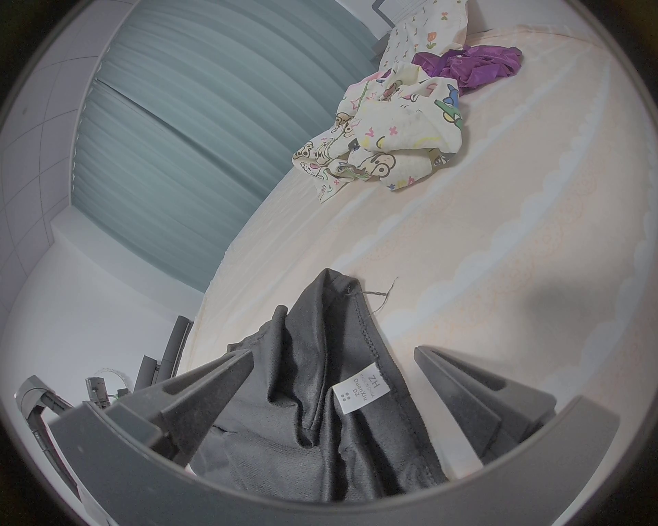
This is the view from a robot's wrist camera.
1. Which of the spot at 245,280 and the spot at 346,309 is the camera farther from?
The spot at 245,280.
2. Compare the depth of the spot at 194,195 and the spot at 349,303; which is closer to the camera?
The spot at 349,303.
3. Are the camera and the spot at 373,327 separated by more than 20 centimetres?
Nope.
4. Does the spot at 289,369 fall at a range of less than 6 centimetres from the camera?
Nope.
5. What depth would a depth sensor at the camera report for the spot at 416,367?
About 8.1 centimetres.
6. How far is it from the spot at 194,195 over to the spot at 346,309?
About 186.1 centimetres.
